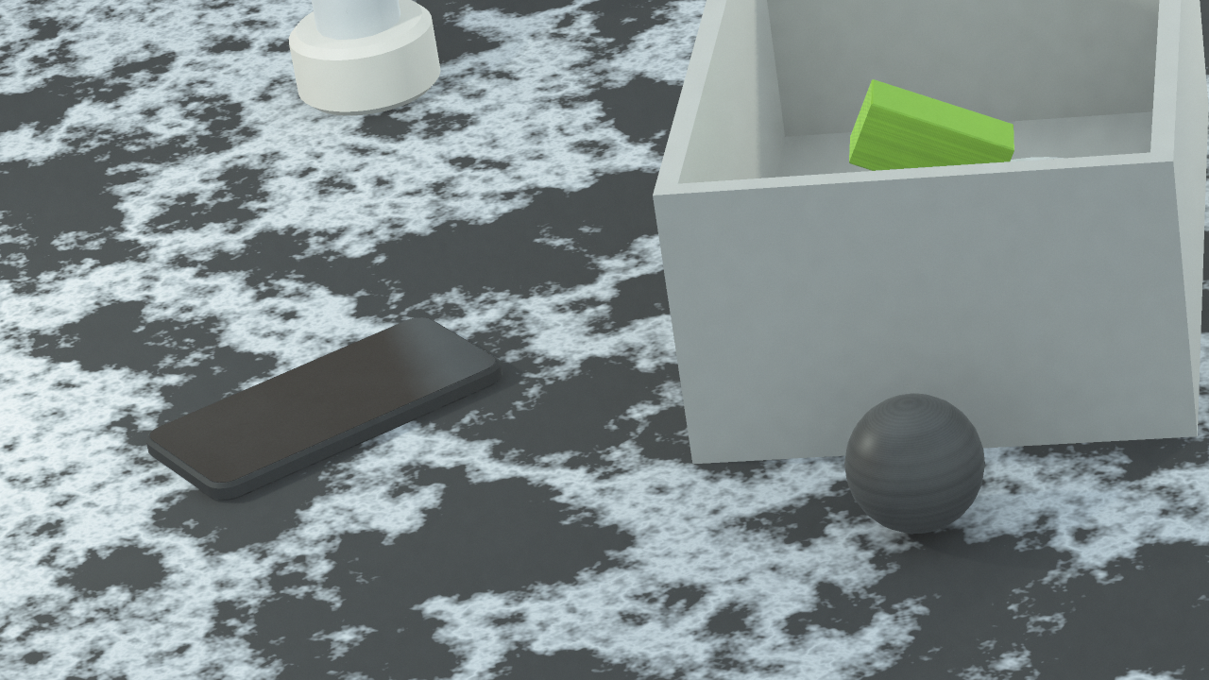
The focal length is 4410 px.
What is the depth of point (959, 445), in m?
1.660
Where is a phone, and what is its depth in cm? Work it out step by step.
Location: (322, 408)
Edges: (175, 472), (473, 344)
Size in the image = sqrt((473 - 175)^2 + (472 - 344)^2) = 324 px
Physical size ≈ 14.2 cm
Distance from the camera = focal length * physical size / size in the image = 4410 * 14.2 / 324 = 193.3 cm
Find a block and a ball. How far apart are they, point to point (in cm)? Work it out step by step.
Block: pixel (924, 132), depth ≈ 174.2 cm
Ball: pixel (914, 463), depth ≈ 165.4 cm
Difference across the image ≈ 12.8 cm
Depth difference = 174.2 - 165.4 = 8.8 cm
Total distance = sqrt(difference across the image^2 + depth difference^2) = sqrt(12.8^2 + 8.8^2) = 15.5 cm
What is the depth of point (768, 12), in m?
1.980
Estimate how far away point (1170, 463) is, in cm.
170.7
